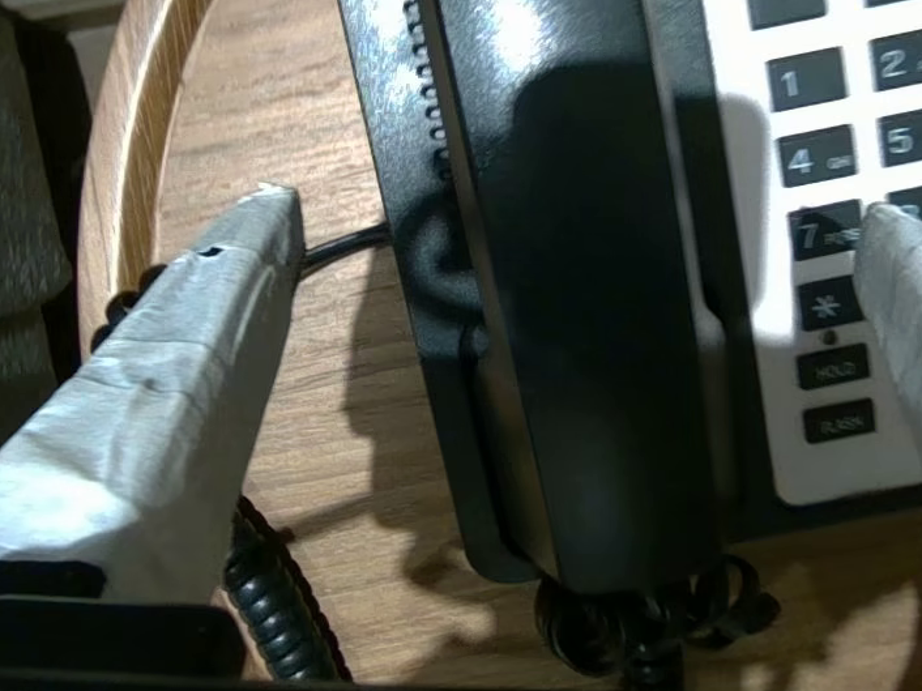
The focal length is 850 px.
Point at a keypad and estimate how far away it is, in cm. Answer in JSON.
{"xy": [815, 154], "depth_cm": 16.6}
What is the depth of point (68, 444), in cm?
9.2
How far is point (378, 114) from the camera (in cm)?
16.8
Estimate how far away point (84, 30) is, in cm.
80.3
